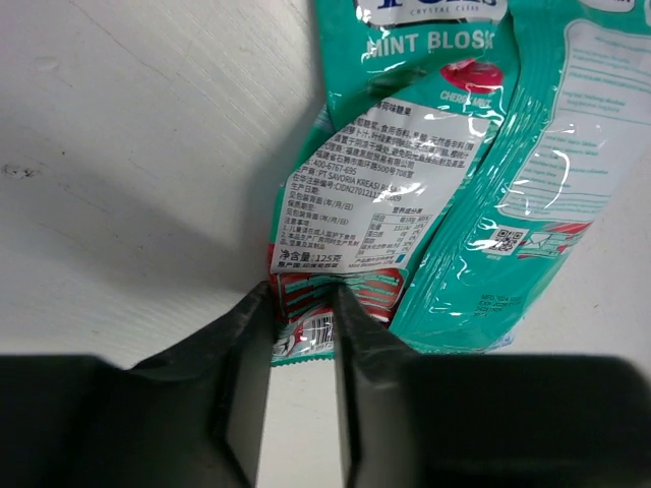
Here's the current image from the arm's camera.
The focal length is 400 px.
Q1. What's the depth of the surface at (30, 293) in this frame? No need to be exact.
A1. From the lens, the surface at (30, 293) is about 0.12 meters away.

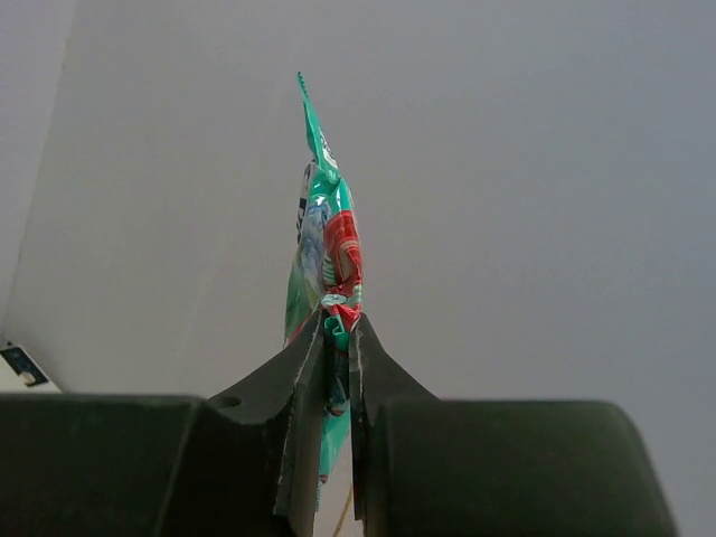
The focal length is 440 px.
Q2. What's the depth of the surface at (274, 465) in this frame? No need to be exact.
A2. From the lens, the surface at (274, 465) is about 0.06 meters away.

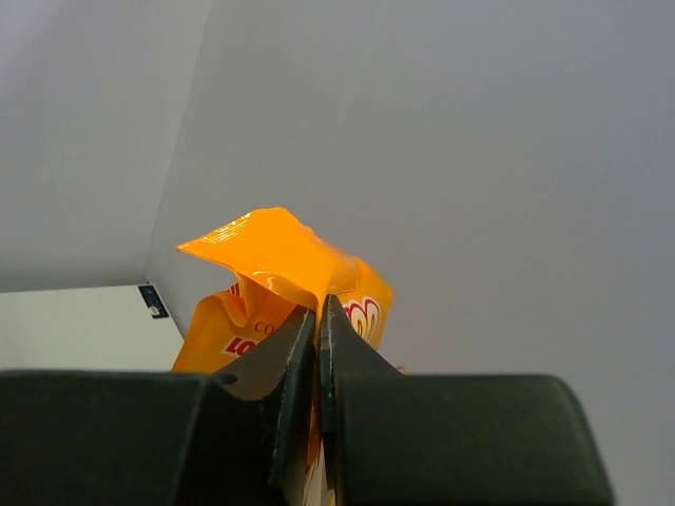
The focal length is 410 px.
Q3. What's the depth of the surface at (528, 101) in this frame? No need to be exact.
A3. From the lens, the surface at (528, 101) is about 0.37 meters away.

